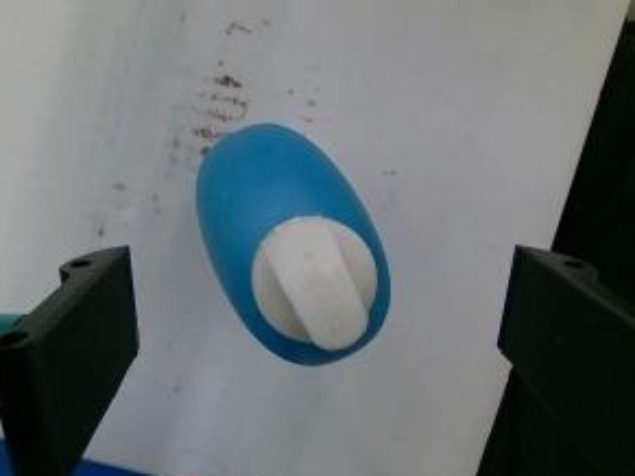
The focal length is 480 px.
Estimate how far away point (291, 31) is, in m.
0.298
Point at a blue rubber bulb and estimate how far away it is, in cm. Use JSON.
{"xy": [295, 250], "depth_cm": 11.8}
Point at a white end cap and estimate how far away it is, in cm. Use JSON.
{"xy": [313, 271], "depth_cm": 11.5}
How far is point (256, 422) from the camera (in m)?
0.324
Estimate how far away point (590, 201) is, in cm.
34.4
